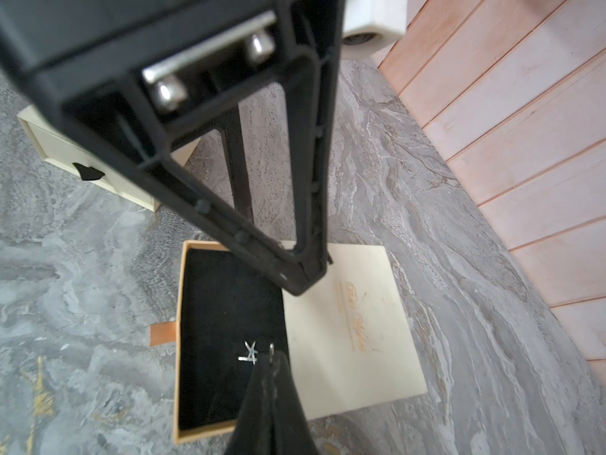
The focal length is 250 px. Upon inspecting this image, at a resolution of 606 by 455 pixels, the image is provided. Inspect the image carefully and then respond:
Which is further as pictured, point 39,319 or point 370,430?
point 370,430

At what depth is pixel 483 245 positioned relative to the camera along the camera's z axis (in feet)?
1.133

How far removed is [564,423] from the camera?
270mm

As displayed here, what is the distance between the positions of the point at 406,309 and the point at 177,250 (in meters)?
0.201

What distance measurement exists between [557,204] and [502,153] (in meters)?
0.084

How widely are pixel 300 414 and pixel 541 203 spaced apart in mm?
434

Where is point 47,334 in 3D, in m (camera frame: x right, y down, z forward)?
(-0.134, 0.053, 0.119)

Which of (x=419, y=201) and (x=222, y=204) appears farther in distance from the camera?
(x=419, y=201)

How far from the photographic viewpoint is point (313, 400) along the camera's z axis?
0.447 feet

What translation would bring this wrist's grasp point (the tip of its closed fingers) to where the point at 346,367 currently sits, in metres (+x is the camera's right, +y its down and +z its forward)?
(0.035, 0.025, 0.054)

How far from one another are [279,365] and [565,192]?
42.5 cm

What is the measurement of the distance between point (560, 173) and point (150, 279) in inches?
18.10

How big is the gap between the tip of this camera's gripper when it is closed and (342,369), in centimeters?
6.7

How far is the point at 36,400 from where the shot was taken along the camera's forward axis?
10.8cm

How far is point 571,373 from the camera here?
30.9 cm

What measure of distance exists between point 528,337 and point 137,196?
0.402 m

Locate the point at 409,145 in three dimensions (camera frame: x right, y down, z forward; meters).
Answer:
(0.147, -0.109, 0.377)

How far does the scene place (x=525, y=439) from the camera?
241 millimetres

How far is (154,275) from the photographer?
15.4cm

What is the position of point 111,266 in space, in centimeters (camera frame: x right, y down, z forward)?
(-11.9, 2.3, 14.4)

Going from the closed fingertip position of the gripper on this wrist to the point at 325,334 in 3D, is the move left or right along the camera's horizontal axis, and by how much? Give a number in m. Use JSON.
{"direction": "right", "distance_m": 0.023}

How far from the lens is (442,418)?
211 mm

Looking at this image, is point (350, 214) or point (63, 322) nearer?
point (63, 322)

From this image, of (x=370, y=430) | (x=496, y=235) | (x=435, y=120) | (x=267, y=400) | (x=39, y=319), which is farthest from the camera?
(x=435, y=120)

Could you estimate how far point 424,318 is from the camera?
0.808 ft

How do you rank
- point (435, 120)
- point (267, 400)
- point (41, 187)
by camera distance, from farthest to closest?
point (435, 120)
point (41, 187)
point (267, 400)

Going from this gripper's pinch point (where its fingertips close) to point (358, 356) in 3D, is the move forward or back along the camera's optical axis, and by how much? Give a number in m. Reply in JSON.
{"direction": "forward", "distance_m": 0.060}
